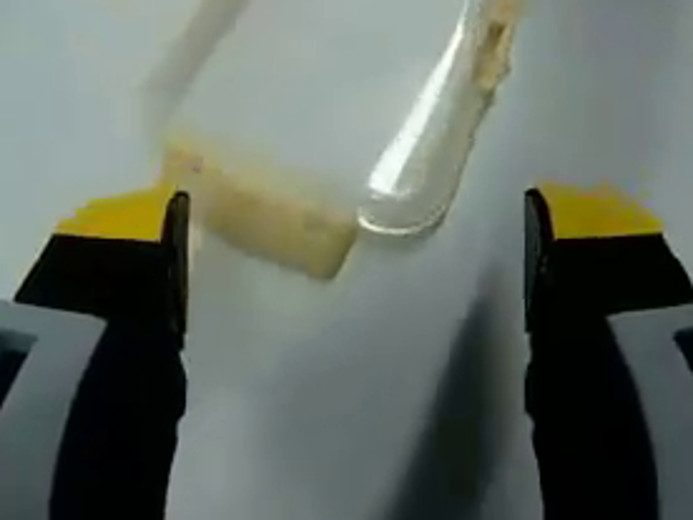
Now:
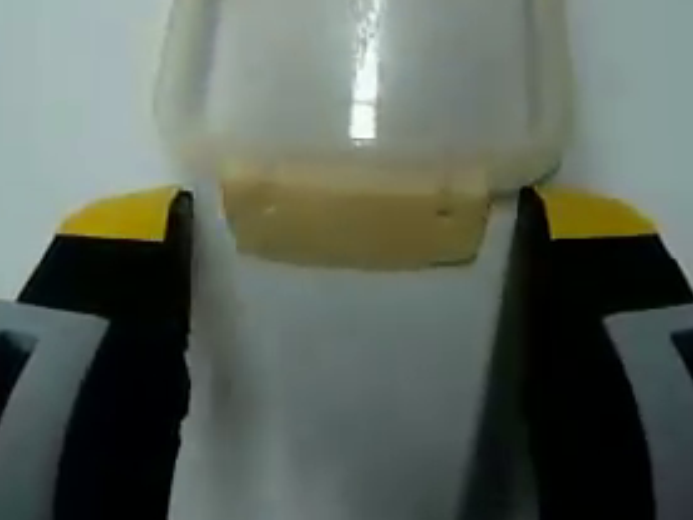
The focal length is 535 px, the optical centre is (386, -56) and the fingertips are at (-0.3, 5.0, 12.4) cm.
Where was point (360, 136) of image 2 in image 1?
[278, 150]
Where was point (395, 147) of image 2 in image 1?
[298, 164]
